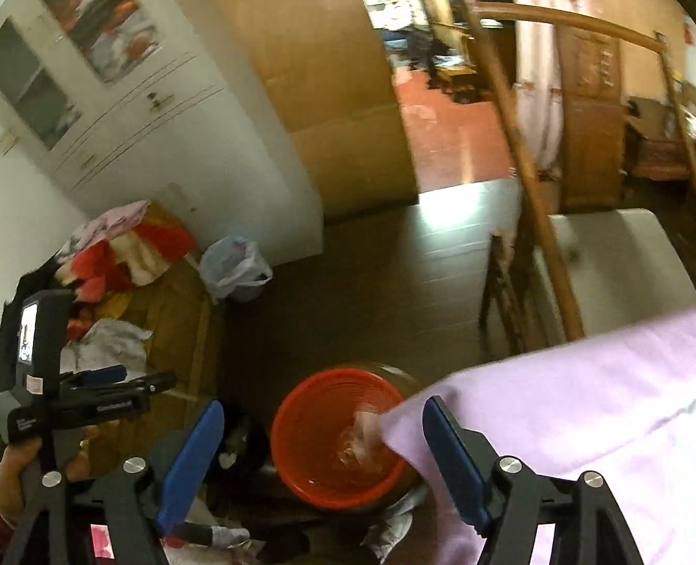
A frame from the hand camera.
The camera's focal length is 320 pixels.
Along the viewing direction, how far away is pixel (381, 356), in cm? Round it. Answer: 107 centimetres
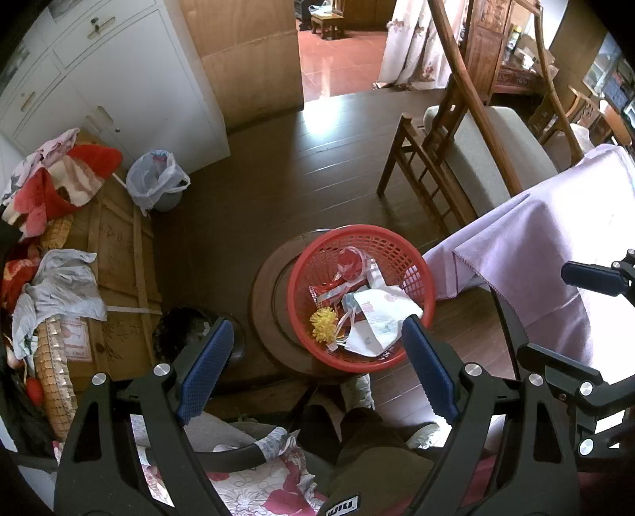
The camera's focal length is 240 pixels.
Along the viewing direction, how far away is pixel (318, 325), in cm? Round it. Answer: 34 centimetres
